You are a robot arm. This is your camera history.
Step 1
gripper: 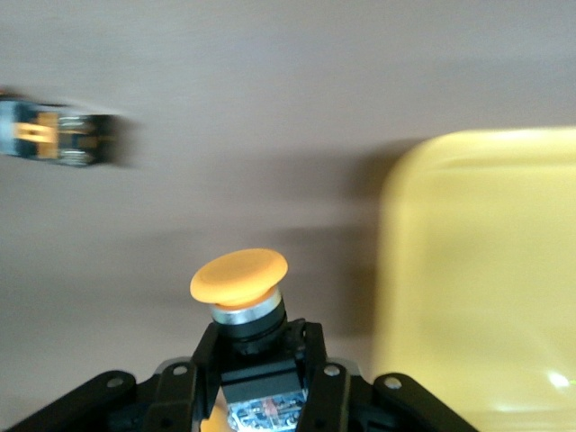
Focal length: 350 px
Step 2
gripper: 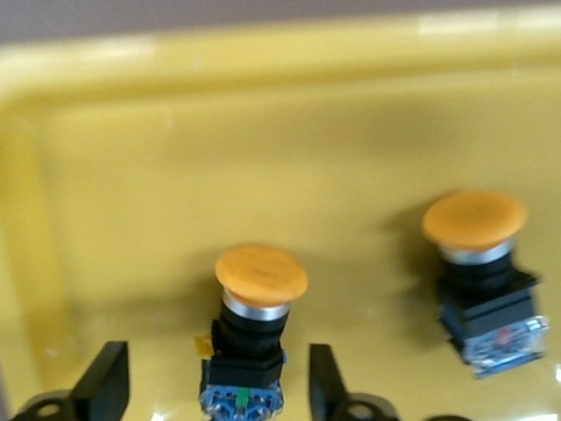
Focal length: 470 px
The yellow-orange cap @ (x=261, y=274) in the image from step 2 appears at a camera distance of 0.19 m.
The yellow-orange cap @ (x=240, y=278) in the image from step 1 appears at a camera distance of 0.14 m.
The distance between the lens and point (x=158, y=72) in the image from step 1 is 0.20 m.
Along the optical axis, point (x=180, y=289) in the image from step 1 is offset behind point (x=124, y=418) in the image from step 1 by 0.13 m.
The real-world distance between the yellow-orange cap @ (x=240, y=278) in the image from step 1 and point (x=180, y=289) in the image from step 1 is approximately 0.12 m.
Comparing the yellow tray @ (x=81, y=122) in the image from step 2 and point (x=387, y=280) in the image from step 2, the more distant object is point (x=387, y=280) in the image from step 2.
